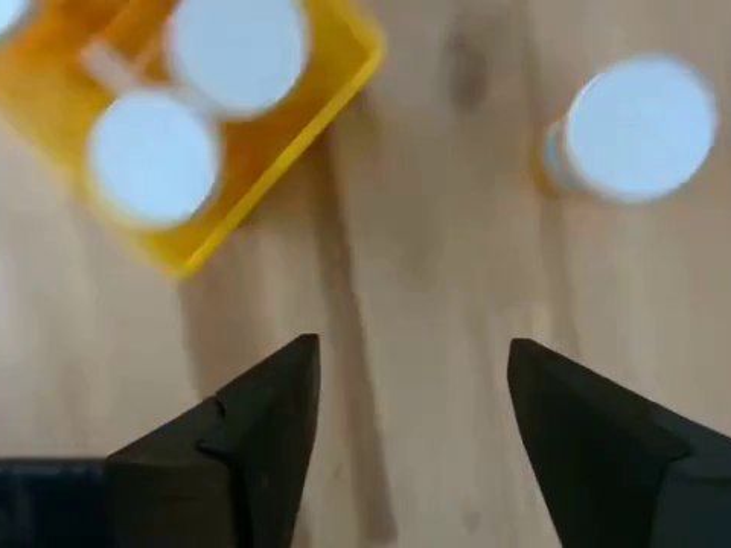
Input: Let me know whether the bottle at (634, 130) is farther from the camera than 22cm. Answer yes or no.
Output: No.
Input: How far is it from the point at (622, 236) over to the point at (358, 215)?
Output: 12.2cm.
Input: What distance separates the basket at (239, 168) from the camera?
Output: 18.1cm.
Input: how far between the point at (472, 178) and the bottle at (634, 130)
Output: 7.8cm.
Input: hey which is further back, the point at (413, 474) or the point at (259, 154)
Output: The point at (413, 474).
